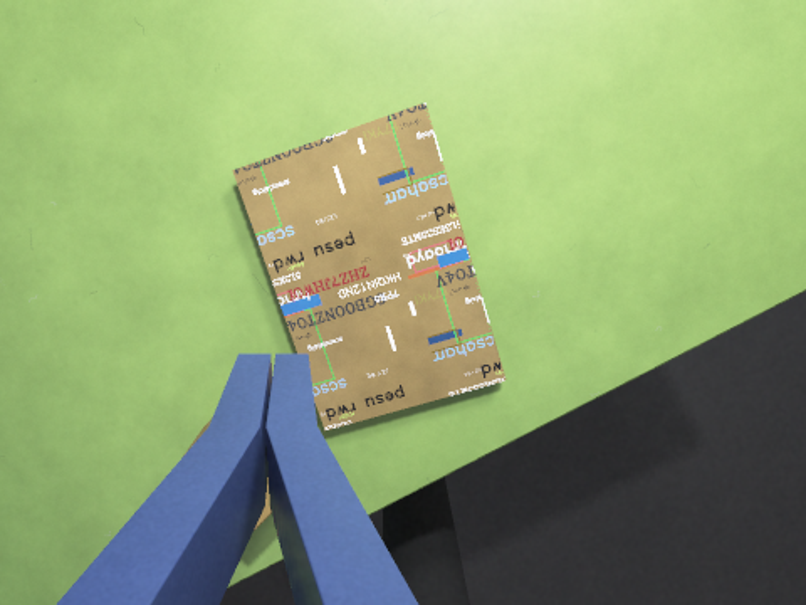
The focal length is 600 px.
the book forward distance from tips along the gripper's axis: 25.7 centimetres.
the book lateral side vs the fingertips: Right.
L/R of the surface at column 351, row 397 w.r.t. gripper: Right.
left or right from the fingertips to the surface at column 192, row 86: Left.
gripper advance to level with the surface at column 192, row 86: 30.7 centimetres.
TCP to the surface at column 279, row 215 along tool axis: 27.0 centimetres.
